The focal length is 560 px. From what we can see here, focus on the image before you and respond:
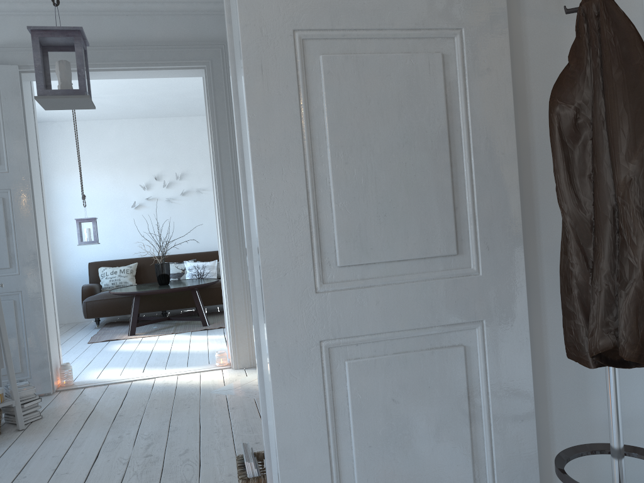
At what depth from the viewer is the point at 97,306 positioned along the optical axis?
6.97 m

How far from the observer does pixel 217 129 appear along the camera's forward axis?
13.9 feet

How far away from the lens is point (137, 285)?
709 centimetres

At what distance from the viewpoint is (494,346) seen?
4.58 feet

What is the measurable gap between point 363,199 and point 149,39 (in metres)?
3.49

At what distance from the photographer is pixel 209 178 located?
26.8 feet

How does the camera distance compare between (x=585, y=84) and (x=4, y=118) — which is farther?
(x=4, y=118)

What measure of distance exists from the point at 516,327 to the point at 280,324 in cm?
60

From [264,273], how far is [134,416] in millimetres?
2495

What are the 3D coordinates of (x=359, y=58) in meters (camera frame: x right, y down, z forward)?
(0.09, -0.45, 1.31)

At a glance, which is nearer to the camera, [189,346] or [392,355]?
[392,355]

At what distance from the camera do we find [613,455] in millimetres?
1187

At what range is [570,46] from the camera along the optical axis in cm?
152

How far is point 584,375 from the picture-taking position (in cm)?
155

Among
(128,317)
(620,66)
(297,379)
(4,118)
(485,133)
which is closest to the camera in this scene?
(620,66)

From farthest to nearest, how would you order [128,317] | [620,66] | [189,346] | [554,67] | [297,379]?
[128,317] > [189,346] > [554,67] > [297,379] > [620,66]

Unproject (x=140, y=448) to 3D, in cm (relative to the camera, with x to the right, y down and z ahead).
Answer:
(-92, 99, 282)

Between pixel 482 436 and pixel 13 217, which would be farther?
pixel 13 217

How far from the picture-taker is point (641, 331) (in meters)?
1.02

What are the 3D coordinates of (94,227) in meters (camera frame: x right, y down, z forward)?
(-2.68, -0.28, 6.58)

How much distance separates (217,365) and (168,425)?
128 cm

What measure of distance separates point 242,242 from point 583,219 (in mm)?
3399

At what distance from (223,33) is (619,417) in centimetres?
396
